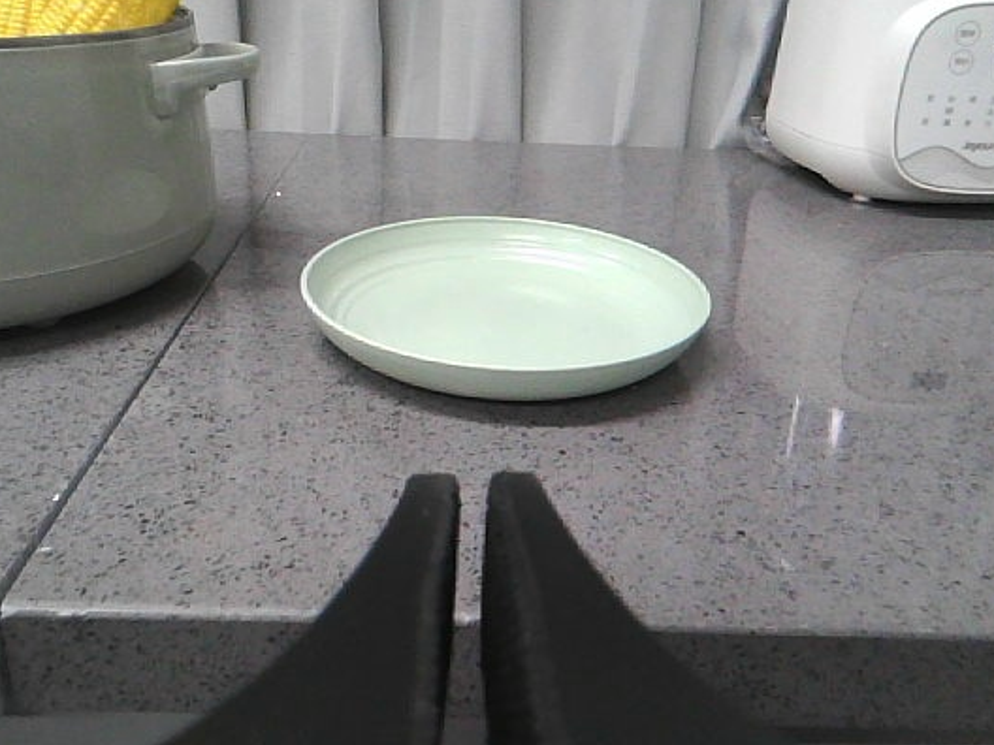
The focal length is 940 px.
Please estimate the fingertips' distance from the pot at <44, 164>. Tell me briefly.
Estimated at 13.4 inches.
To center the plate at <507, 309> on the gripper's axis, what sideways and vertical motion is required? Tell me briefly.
Move 0.8 inches to the right and 4.0 inches down.
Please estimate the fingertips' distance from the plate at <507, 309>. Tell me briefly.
Estimated at 14.2 inches.
